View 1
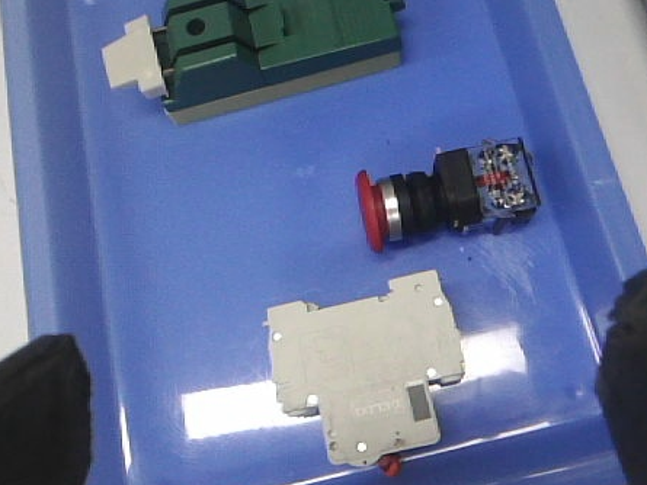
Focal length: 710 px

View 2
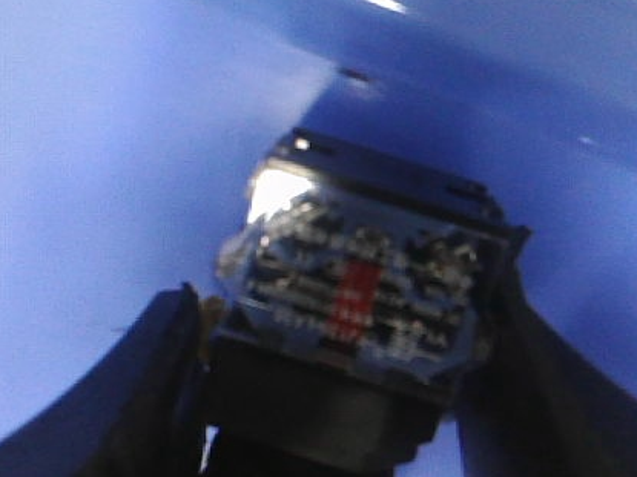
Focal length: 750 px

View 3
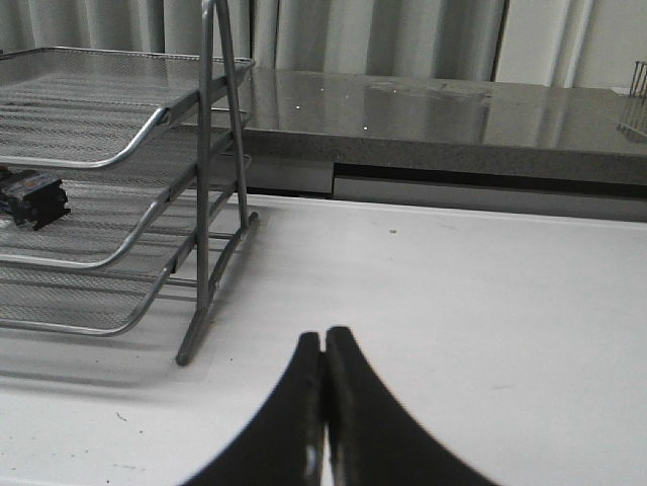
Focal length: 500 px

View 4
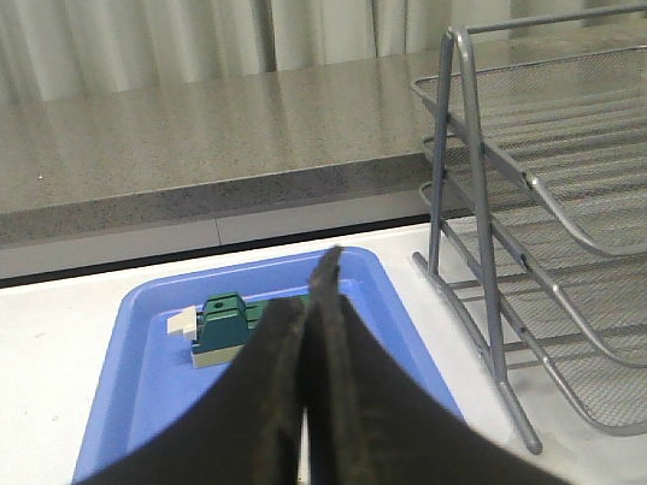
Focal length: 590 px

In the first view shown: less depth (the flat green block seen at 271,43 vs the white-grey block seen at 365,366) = the white-grey block
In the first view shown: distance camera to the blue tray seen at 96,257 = 34.3 cm
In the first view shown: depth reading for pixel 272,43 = 32.8 cm
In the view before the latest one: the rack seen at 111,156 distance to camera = 31.5 cm
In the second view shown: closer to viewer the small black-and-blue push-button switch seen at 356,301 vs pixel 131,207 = the small black-and-blue push-button switch seen at 356,301
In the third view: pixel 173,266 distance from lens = 37.4 cm
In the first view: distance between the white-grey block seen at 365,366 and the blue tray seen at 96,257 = 14.5 cm
